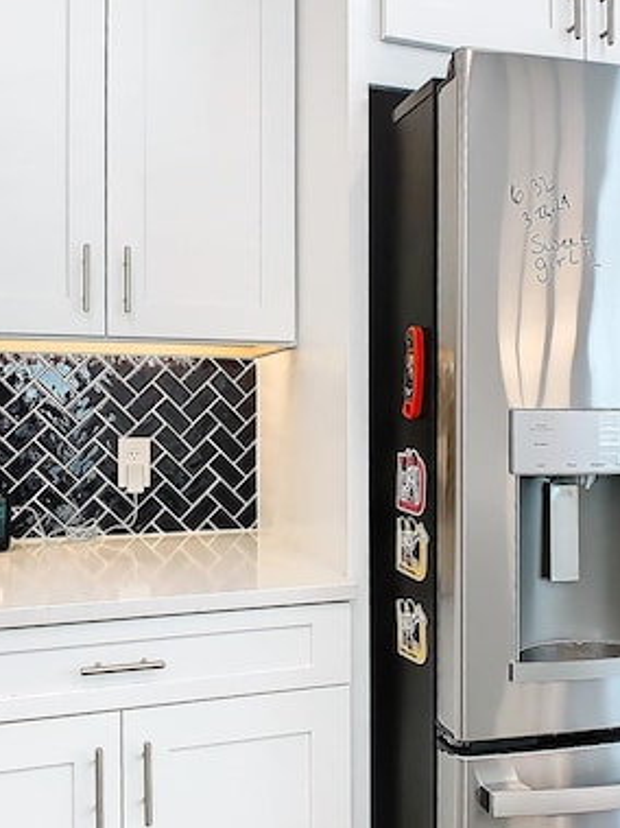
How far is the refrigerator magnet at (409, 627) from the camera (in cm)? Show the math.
Edge pixels: (411, 599), (411, 663)
Physical span ≈ 11.5 cm
Span in the image = 663 − 599 = 64 px
Focal length ≈ 850 px
Distance from the camera = focal length × physical span / span in the image = 850 × 11.5 / 64 = 152.7 cm
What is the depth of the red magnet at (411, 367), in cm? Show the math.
Edge pixels: (417, 324), (411, 421)
Physical span ≈ 16.8 cm
Span in the image = √((417 − 411)² + (421 − 324)²) = 97 px
Distance from the camera = focal length × physical span / span in the image = 850 × 16.8 / 97 = 147.2 cm
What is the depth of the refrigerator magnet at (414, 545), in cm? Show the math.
Edge pixels: (411, 518), (410, 579)
Physical span ≈ 10.7 cm
Span in the image = √((411 − 410)² + (579 − 518)²) = 61 px
Distance from the camera = focal length × physical span / span in the image = 850 × 10.7 / 61 = 149.1 cm
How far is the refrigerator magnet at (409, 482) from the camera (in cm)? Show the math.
Edge pixels: (412, 447), (410, 516)
Physical span ≈ 12.0 cm
Span in the image = √((412 − 410)² + (516 − 447)²) = 69 px
Distance from the camera = focal length × physical span / span in the image = 850 × 12.0 / 69 = 147.8 cm
